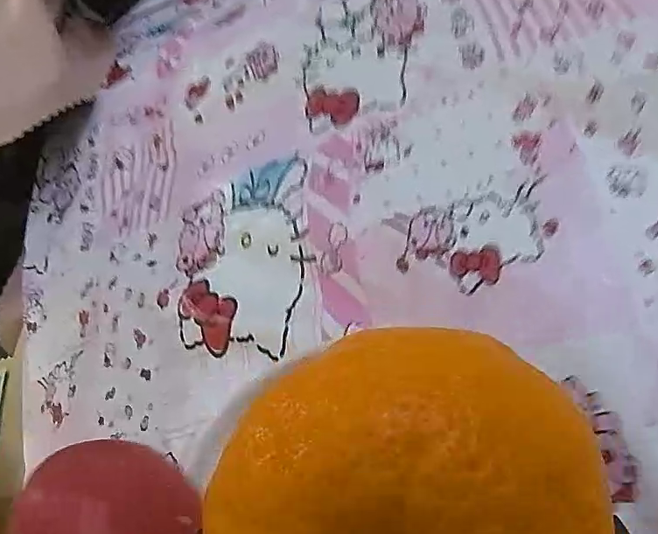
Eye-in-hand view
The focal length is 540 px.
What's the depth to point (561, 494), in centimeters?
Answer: roughly 7.4 cm
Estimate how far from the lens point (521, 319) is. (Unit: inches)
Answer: roughly 8.2 in
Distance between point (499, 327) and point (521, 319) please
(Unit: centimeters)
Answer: roughly 1.0 cm
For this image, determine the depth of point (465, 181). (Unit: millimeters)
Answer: roughly 258 mm
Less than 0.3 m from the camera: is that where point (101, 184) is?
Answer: no
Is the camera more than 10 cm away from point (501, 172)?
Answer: yes
